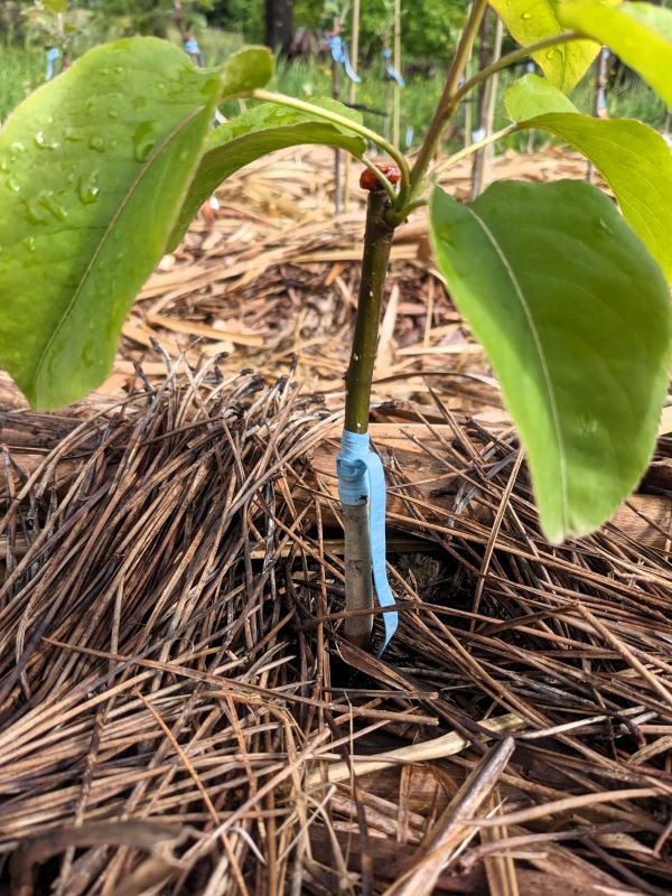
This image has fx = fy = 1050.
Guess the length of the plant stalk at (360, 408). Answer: 129 mm
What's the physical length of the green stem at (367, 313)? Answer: 67 mm
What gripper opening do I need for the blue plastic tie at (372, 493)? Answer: 12 mm
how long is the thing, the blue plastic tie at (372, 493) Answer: 64 mm
